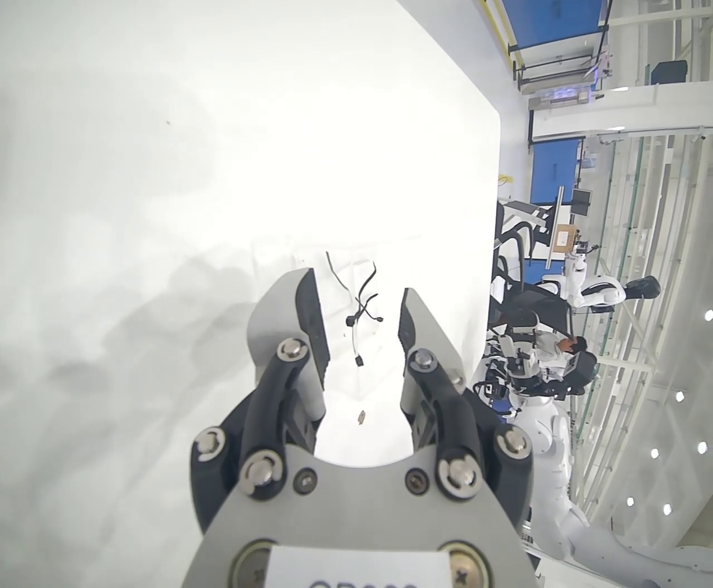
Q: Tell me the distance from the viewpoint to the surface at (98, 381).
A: 0.087 m
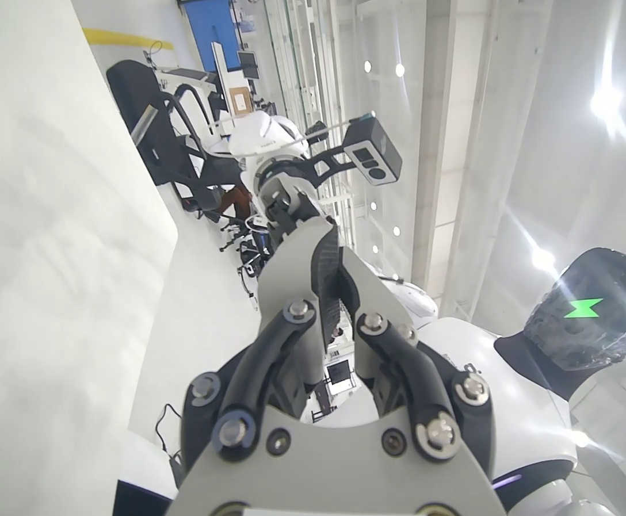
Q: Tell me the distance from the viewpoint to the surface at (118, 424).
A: 0.330 m
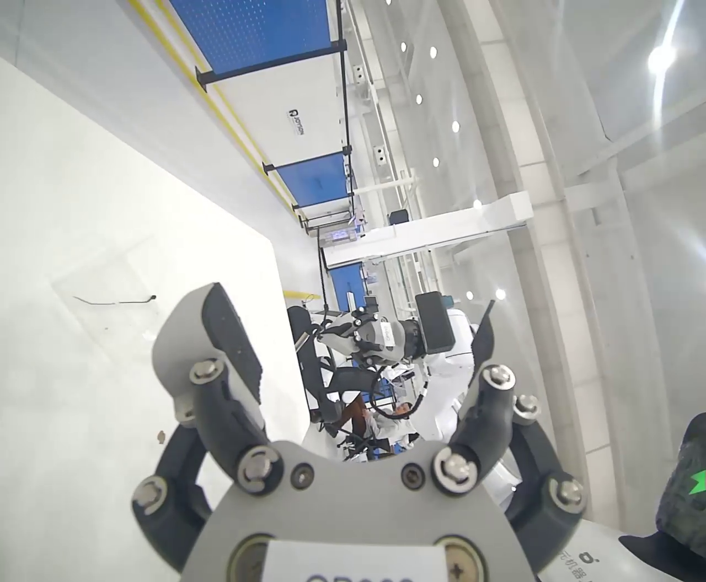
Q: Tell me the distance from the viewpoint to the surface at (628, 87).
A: 2.588 m
